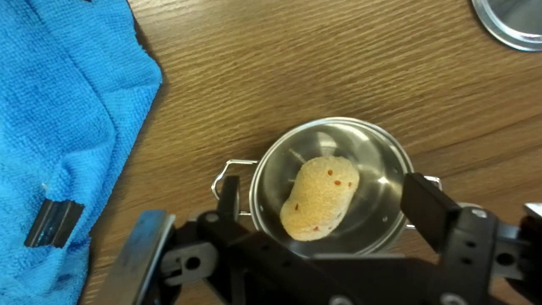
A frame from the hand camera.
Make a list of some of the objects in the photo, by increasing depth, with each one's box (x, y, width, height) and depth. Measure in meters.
1. blue towel: [0, 0, 161, 305], 0.194 m
2. stainless steel pot: [211, 117, 203, 140], 0.209 m

